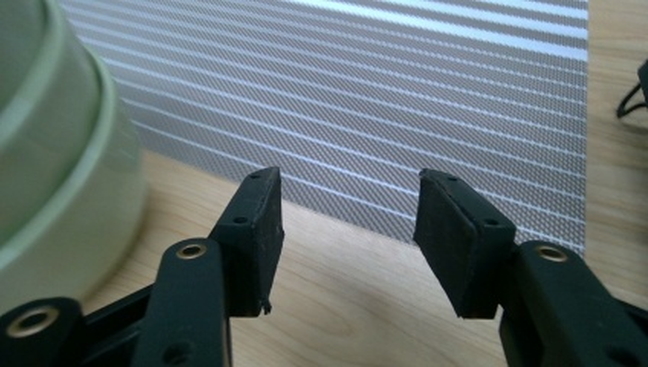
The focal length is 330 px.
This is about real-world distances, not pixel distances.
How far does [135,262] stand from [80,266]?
0.100 ft

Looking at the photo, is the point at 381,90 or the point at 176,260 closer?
the point at 176,260

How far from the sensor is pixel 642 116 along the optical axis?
0.174 metres

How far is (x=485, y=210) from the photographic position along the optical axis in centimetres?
7.8

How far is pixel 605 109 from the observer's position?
0.585 ft

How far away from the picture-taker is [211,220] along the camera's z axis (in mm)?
153

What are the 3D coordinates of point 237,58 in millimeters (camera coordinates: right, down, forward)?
(-55, -80, 213)

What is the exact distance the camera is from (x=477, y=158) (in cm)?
16.5

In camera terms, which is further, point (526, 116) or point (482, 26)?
point (482, 26)

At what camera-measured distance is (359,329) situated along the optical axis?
127 millimetres

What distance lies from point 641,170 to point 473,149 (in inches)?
3.04

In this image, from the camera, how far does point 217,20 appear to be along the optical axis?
23.6cm

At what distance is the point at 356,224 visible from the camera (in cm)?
15.0

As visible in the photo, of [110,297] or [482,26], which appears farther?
[482,26]

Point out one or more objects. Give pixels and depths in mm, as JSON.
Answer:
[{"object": "green bowls", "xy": [46, 153], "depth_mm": 83}]

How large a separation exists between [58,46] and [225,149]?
0.093 metres

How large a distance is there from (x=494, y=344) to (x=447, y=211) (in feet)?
0.232

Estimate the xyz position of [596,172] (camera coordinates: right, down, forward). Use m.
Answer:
(0.132, -0.006, 0.158)
